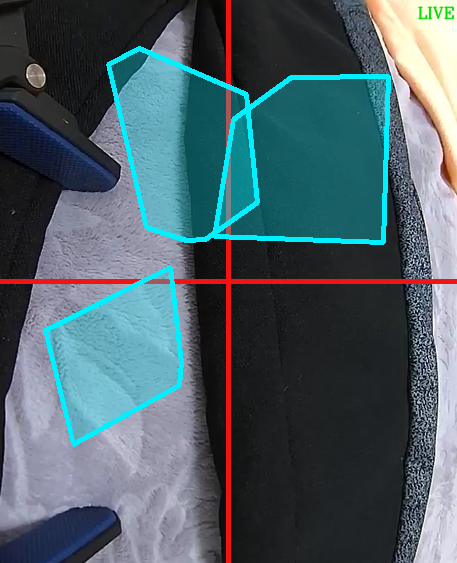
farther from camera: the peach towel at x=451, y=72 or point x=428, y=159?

the peach towel at x=451, y=72

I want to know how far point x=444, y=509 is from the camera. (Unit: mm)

241 mm

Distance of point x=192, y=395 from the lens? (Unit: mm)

117 mm

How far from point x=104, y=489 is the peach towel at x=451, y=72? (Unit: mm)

642 mm

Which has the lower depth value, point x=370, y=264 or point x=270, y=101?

point x=270, y=101

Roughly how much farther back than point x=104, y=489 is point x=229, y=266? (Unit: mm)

41 mm

